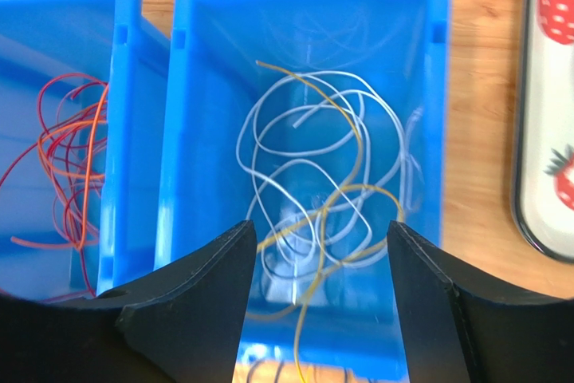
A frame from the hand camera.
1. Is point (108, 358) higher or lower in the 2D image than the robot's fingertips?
lower
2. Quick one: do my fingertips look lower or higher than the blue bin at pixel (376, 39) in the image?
lower
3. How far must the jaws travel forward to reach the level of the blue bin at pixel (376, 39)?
0.140 metres
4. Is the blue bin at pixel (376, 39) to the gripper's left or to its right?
right
